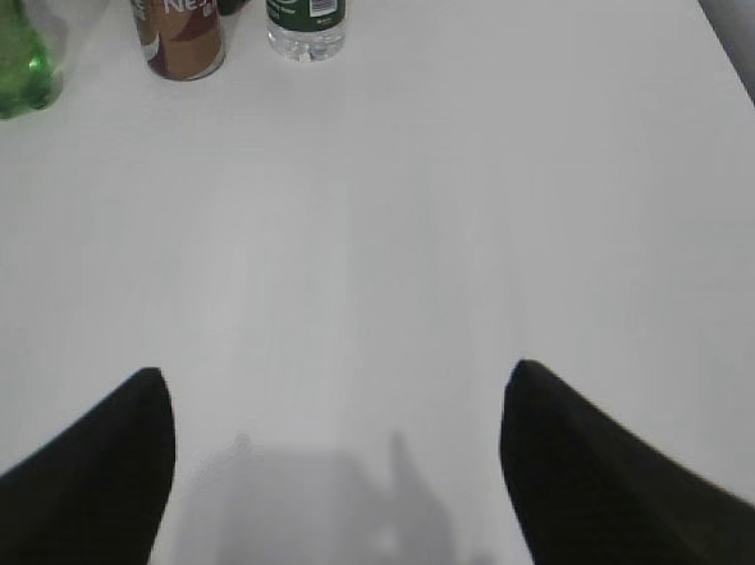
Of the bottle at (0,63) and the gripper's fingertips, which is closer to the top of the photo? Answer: the bottle at (0,63)
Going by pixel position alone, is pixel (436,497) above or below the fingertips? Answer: below
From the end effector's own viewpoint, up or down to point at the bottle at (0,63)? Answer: up
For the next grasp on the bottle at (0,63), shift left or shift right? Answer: left
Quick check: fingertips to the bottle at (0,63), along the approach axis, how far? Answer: 9.5 inches
